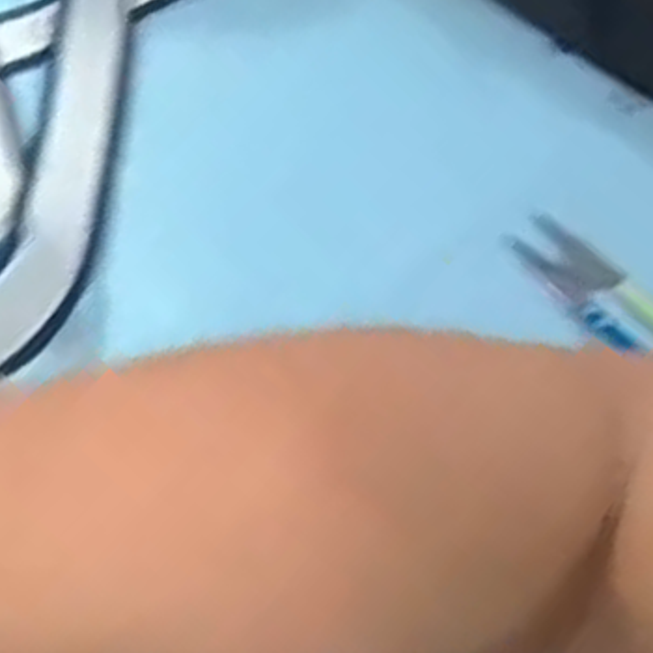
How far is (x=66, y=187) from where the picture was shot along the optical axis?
487 millimetres

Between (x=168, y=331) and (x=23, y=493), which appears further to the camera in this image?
(x=168, y=331)

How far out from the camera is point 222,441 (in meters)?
0.25

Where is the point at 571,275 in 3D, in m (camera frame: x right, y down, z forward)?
(0.087, -0.018, 0.502)

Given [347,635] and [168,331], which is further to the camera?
[168,331]

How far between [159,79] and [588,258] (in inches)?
6.91

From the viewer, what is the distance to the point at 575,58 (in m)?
0.56

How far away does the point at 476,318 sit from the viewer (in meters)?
0.50

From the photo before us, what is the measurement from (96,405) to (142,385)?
1.0 cm

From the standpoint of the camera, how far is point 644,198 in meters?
0.53

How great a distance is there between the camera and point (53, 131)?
516 millimetres

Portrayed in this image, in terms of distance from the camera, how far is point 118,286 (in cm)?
48.5

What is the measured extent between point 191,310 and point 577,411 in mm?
222

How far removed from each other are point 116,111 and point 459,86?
13.0 centimetres

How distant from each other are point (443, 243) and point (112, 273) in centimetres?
11.8

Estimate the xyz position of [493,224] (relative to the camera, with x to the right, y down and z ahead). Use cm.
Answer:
(6.1, -3.7, 51.6)

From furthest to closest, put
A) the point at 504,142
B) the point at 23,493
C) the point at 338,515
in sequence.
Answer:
the point at 504,142
the point at 338,515
the point at 23,493

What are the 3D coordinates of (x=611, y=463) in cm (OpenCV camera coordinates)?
(5.6, 2.7, 28.1)

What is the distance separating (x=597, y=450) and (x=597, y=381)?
2.3 centimetres

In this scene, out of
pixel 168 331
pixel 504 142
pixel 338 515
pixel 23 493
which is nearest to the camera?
pixel 23 493

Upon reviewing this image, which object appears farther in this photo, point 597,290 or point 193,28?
point 193,28

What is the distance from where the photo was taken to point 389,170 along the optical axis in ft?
1.70

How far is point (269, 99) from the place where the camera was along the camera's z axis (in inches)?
20.76
